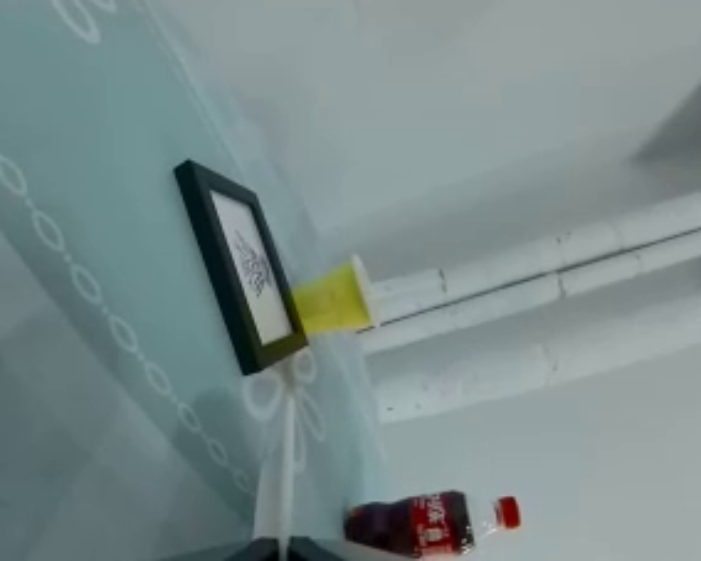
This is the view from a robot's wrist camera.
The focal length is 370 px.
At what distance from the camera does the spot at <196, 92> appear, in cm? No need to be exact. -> It's about 34 cm away.
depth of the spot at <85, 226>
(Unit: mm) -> Roughly 143 mm.
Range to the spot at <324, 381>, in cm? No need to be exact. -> Around 39 cm.
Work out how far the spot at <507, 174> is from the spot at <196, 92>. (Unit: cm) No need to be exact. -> It comes to 80 cm.
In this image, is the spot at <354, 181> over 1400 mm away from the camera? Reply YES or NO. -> NO
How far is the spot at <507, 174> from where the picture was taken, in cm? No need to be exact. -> The camera is 94 cm from the spot at <507, 174>.
